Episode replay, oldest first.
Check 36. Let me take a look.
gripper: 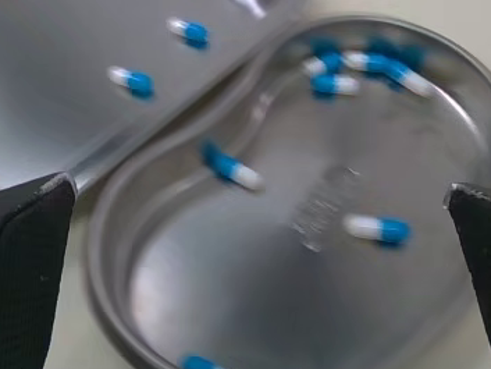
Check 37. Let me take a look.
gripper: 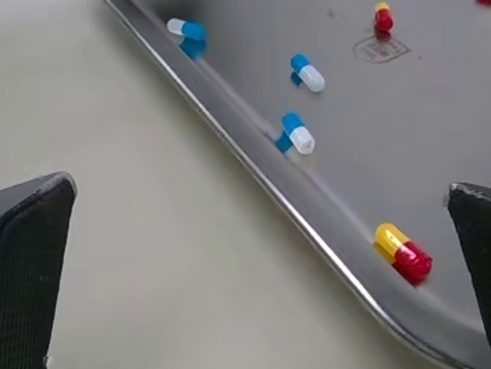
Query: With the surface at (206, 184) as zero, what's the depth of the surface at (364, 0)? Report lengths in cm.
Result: Around 8.3 centimetres.
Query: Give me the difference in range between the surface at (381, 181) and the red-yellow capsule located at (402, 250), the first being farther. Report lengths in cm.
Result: Around 3.0 centimetres.
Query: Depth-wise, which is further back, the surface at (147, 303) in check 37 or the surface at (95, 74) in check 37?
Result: The surface at (95, 74) in check 37.
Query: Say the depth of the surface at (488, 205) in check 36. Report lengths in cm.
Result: Around 9.1 centimetres.
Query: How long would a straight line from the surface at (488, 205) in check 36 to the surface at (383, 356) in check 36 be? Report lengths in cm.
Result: Around 9.1 centimetres.
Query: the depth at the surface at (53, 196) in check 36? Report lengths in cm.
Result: Around 8.6 centimetres.
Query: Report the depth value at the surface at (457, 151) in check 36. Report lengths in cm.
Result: Around 22.0 centimetres.
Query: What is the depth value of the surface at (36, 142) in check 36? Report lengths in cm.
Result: Around 22.9 centimetres.
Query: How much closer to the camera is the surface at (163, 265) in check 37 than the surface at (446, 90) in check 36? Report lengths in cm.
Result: 5.9 centimetres.
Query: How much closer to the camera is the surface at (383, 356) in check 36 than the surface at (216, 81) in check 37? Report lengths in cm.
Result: 6.9 centimetres.
